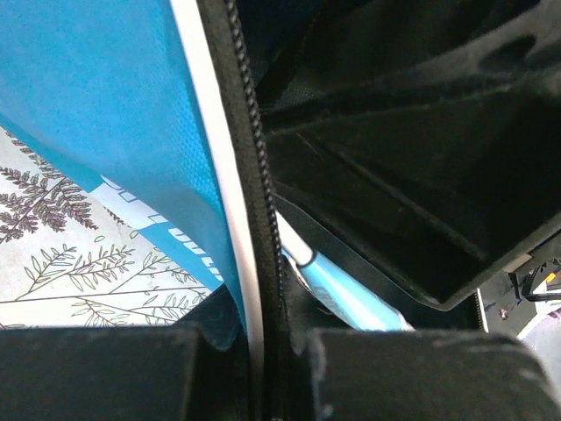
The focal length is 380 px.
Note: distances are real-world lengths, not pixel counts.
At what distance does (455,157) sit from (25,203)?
0.177 meters

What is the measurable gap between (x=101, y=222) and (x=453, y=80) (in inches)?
6.67

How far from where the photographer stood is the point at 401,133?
0.083 meters

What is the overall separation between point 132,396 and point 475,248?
79mm

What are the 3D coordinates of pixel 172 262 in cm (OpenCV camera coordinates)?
(-6.0, 2.9, 20.6)

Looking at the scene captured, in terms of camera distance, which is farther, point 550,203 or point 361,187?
point 361,187

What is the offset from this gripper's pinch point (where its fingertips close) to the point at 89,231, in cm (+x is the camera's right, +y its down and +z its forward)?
(-8.8, -1.0, 3.4)

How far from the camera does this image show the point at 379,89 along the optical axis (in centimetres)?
8.1

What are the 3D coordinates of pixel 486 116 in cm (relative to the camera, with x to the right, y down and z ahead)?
(4.0, -1.8, 7.3)

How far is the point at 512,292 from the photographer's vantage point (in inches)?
15.56

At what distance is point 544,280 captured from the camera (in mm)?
433

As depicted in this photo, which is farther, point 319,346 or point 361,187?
point 361,187

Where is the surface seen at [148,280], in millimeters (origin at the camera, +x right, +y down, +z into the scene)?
(-71, 37, 199)

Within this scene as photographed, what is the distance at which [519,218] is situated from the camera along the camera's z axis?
0.077 metres

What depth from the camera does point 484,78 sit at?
0.069 metres

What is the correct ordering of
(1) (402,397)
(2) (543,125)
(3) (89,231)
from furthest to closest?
(3) (89,231), (2) (543,125), (1) (402,397)

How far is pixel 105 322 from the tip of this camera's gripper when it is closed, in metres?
0.099

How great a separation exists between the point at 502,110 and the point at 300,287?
6.4 centimetres

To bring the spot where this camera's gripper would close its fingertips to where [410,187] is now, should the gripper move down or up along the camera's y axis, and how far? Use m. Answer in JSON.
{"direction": "up", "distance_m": 0.026}

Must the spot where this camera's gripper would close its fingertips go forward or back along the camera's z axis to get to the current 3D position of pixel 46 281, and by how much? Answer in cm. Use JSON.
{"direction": "forward", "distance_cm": 2.4}

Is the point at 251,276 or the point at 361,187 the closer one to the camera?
the point at 251,276

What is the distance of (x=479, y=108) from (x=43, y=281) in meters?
0.187

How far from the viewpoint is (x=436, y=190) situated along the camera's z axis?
0.088 metres

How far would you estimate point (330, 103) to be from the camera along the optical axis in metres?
0.087

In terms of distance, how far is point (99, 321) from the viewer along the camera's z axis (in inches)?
7.34

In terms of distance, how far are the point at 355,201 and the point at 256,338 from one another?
4.5 centimetres

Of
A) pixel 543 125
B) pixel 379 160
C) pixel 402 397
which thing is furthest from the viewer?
pixel 379 160
